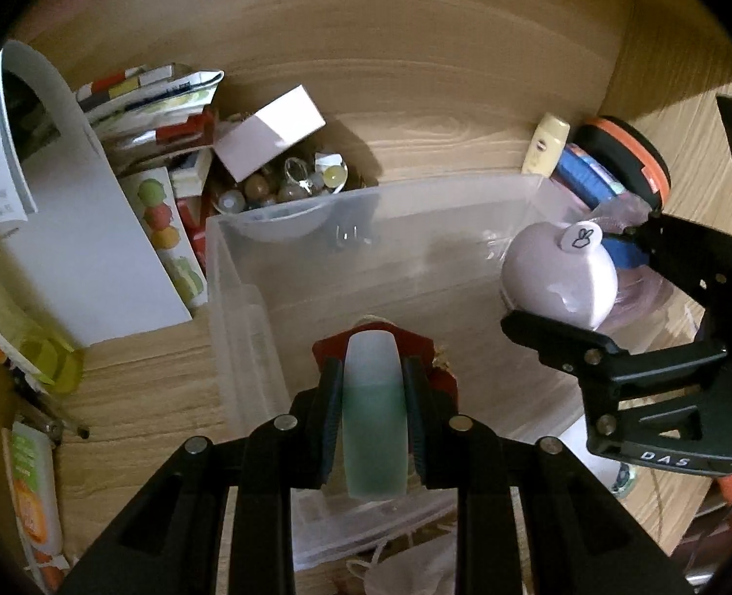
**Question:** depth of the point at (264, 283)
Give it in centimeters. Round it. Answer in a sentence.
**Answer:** As far as I can tell, the point at (264, 283) is 20 centimetres from the camera.

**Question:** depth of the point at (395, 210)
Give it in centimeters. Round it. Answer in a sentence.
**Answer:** As far as I can tell, the point at (395, 210) is 19 centimetres from the camera.

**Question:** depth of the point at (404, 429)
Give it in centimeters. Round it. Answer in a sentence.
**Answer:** As far as I can tell, the point at (404, 429) is 10 centimetres from the camera.

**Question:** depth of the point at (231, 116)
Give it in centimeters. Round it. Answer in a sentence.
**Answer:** As far as I can tell, the point at (231, 116) is 18 centimetres from the camera.

